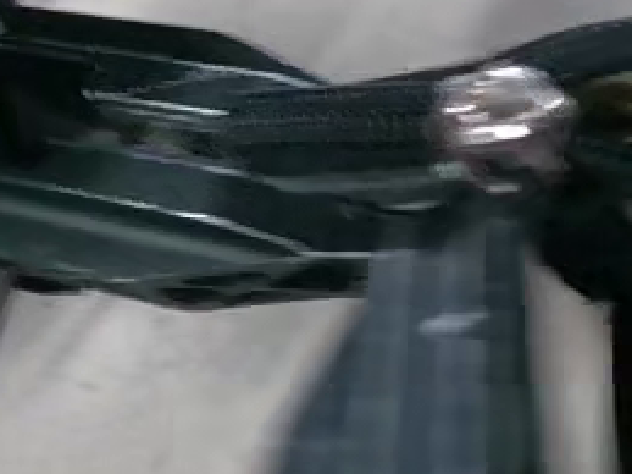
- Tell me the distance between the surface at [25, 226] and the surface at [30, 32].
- Looks like 2.3 centimetres.
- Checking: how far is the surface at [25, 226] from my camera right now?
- Roughly 11.8 centimetres from the viewpoint.
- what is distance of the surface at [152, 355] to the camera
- Estimated at 20.6 centimetres.
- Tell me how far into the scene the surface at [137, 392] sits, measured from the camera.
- Maybe 20.5 centimetres.
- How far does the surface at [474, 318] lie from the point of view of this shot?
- Around 6.9 centimetres.
